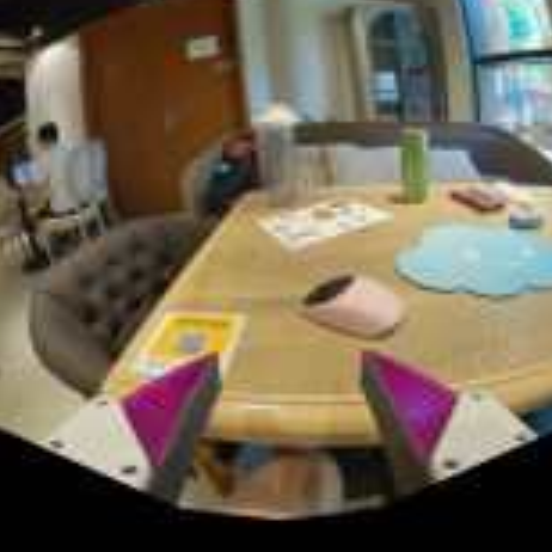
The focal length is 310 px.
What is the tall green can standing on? The wooden table
The grey armchair located at (102, 284): less than 40 cm from camera? Reply YES or NO. NO
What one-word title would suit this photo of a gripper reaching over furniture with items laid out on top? Tabletop
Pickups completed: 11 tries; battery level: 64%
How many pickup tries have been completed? 11 tries
What's the range from the camera to the light blue cloud-shaped mouse mat located at (489, 263)? 36 cm
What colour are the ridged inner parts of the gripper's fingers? The ridged inner parts of the gripper's fingers are purple.
